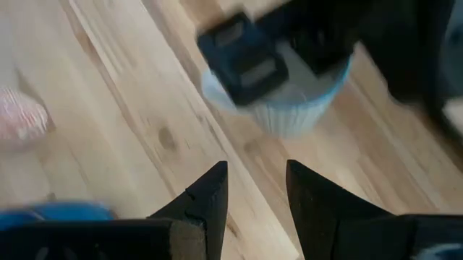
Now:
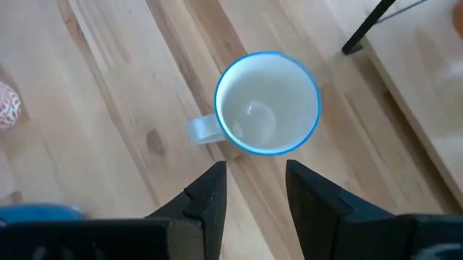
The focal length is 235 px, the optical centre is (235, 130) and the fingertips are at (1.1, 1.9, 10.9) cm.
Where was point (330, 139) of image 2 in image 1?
[338, 118]
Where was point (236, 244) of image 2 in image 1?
[251, 227]
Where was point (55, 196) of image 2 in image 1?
[84, 194]
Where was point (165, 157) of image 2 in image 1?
[177, 151]
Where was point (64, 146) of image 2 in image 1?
[86, 149]
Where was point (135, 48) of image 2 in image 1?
[140, 53]
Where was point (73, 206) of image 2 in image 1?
[98, 203]
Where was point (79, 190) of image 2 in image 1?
[103, 188]
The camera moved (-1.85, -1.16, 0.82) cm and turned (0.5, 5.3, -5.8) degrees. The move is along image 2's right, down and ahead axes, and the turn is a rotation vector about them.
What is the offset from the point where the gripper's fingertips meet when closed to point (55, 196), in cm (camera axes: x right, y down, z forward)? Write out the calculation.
Same point in image 1: (84, 194)
Lens distortion: small, but the shift is too small to rely on once the turn is undone
Depth by eye ≈ 26.1 cm
Right of the camera ≈ -20.3 cm
Down from the camera ≈ 7.5 cm
Offset = (right, down, depth) - fingertips = (-20.3, 7.5, 26.1) - (1.1, 1.9, 10.9) = (-21.4, 5.6, 15.2) cm
Between the fingers? no
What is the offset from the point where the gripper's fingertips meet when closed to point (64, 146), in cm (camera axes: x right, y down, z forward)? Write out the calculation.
Same point in image 1: (86, 149)
Lens distortion: small, but the shift is too small to rely on once the turn is undone
Depth by eye ≈ 27.0 cm
Right of the camera ≈ -20.0 cm
Down from the camera ≈ 1.8 cm
Offset = (right, down, depth) - fingertips = (-20.0, 1.8, 27.0) - (1.1, 1.9, 10.9) = (-21.1, -0.1, 16.1) cm
Between the fingers? no
